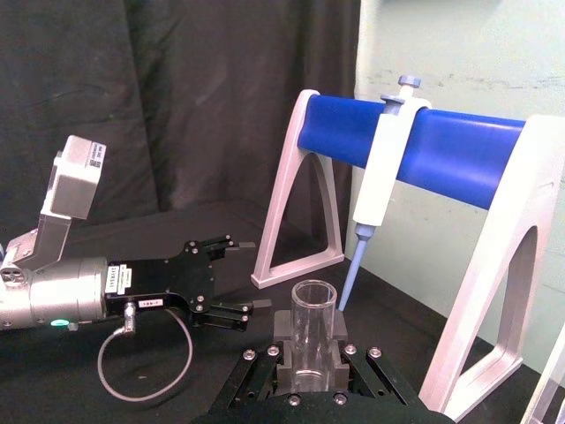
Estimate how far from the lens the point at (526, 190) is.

~24 centimetres

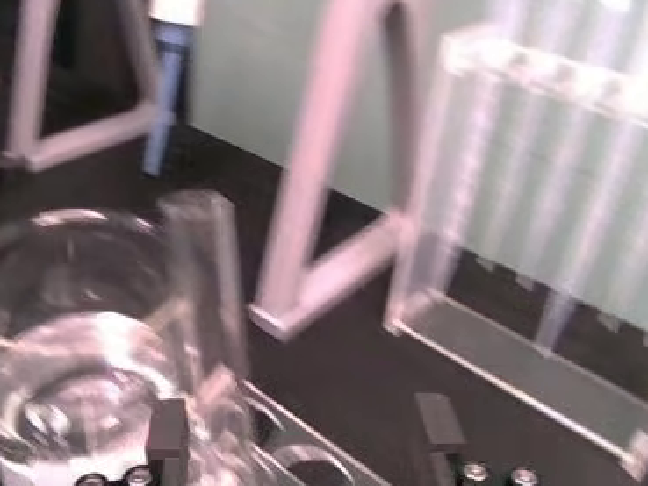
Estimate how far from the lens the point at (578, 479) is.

~37 centimetres

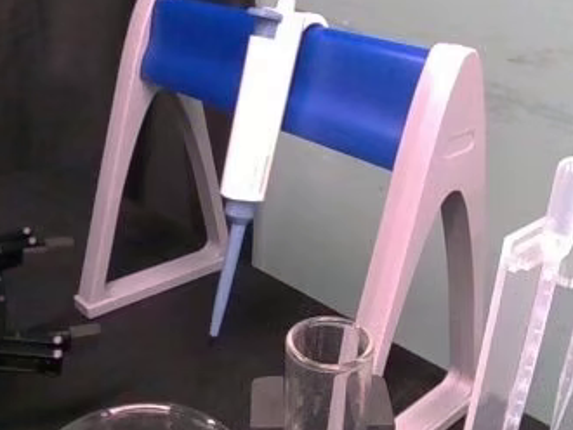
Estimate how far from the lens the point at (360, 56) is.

~40 centimetres

